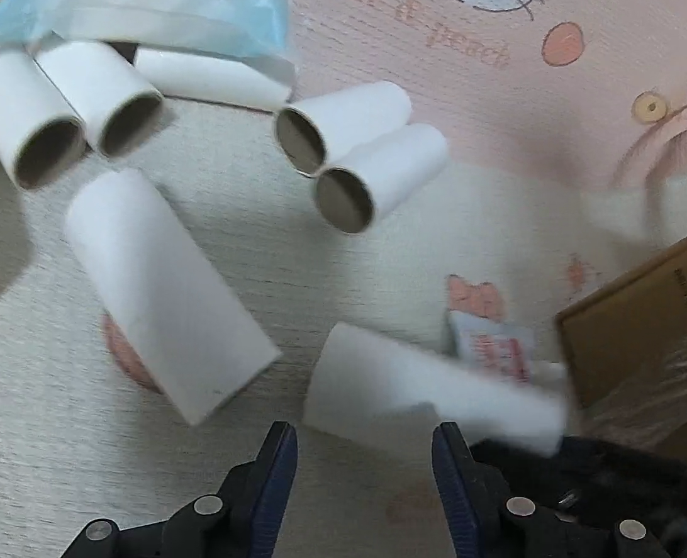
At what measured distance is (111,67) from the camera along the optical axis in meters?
0.142

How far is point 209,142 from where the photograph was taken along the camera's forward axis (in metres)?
0.206

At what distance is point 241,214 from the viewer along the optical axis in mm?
200

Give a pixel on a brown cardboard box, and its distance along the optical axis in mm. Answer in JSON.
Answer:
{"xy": [668, 318], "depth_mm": 202}

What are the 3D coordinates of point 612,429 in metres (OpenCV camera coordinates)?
(0.206, 0.109, 0.227)

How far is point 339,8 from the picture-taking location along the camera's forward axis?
235mm

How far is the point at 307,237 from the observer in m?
0.216

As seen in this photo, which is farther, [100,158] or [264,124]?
[264,124]

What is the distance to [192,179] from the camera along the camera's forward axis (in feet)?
0.634

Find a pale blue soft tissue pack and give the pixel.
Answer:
(146, 4)

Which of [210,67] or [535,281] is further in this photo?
[535,281]

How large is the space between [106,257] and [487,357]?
210 millimetres

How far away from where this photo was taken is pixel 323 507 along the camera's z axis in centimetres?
15.4

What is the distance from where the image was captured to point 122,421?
0.425 feet

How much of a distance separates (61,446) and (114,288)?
0.218 feet

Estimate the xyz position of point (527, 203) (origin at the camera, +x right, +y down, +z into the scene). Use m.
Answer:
(0.192, -0.085, 0.373)

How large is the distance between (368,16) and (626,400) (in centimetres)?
35.1

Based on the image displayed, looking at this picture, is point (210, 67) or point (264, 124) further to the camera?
point (264, 124)

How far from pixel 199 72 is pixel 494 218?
10.47 inches
